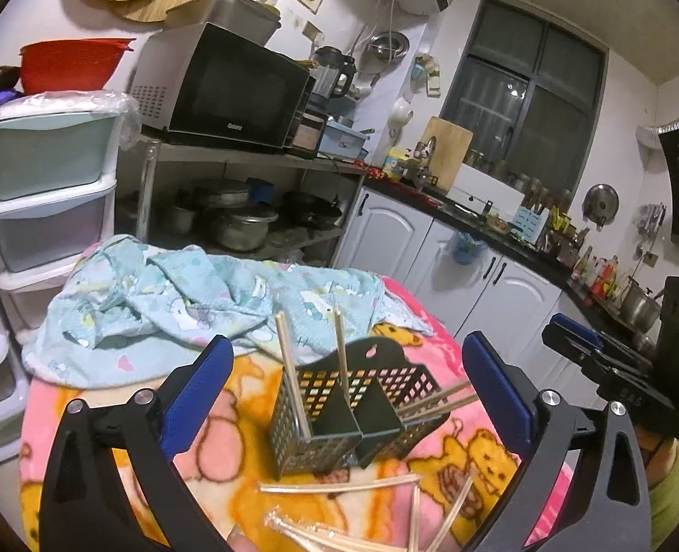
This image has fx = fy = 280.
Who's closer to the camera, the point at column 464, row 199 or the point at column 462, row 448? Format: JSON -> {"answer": "point at column 462, row 448"}
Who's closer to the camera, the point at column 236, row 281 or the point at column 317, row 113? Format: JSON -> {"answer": "point at column 236, row 281"}
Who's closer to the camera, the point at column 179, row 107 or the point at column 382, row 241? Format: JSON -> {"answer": "point at column 179, row 107"}
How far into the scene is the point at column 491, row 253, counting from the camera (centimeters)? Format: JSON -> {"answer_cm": 128.3}
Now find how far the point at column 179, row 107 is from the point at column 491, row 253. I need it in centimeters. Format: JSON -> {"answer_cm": 141.4}
